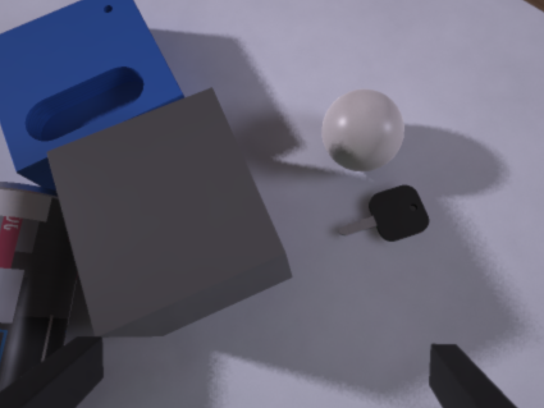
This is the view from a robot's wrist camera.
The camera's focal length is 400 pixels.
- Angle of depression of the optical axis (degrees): 71
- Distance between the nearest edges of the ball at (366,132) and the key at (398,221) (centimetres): 1.3
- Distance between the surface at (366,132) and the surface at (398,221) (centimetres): 5.4
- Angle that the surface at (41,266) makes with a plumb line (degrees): 32
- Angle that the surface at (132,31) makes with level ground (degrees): 0
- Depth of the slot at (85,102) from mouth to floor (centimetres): 1.3
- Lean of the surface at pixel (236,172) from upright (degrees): 90
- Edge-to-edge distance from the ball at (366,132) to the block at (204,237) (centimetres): 4.3
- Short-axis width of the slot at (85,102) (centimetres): 2.5
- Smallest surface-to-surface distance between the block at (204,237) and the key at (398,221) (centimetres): 3.2
